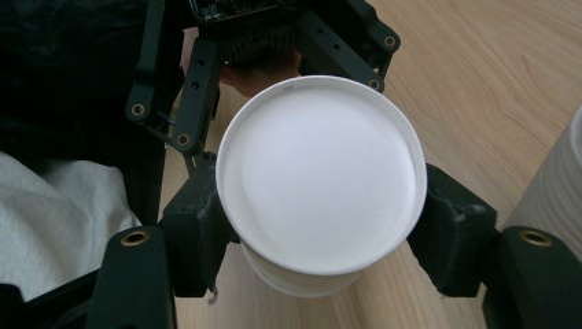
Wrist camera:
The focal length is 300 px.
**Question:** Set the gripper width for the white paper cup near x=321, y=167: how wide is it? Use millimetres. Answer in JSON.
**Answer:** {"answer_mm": 54}

